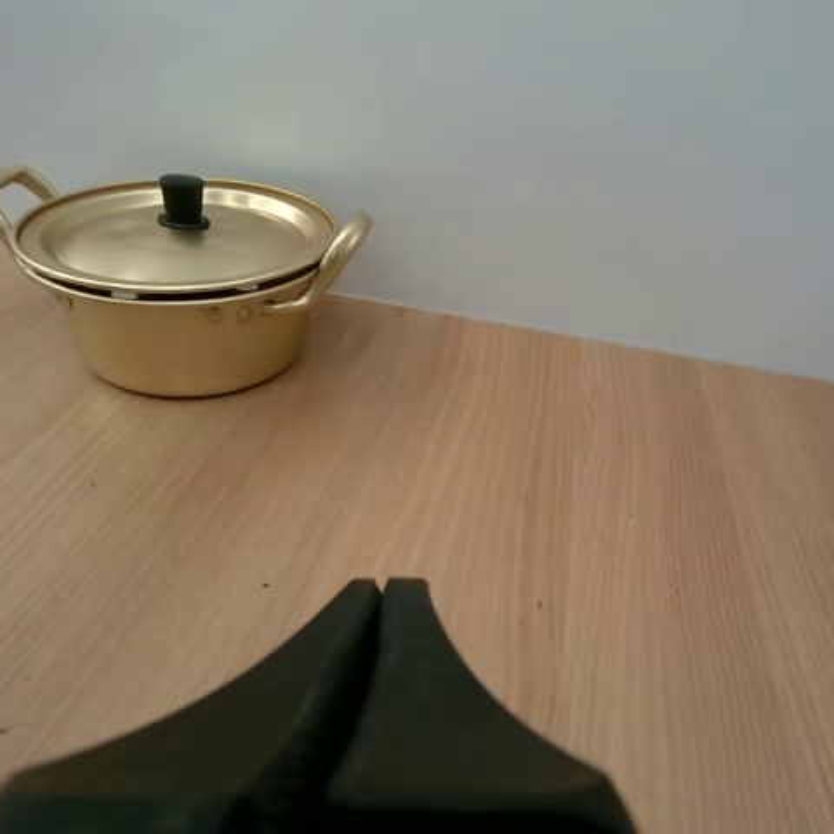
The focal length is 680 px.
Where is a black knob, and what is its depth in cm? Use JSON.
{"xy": [183, 191], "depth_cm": 35.8}
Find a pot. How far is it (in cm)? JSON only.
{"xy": [186, 303], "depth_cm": 31.8}
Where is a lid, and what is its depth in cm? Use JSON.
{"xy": [178, 233], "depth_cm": 36.1}
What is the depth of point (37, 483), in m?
0.31
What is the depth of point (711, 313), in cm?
45.9
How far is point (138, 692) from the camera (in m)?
0.23
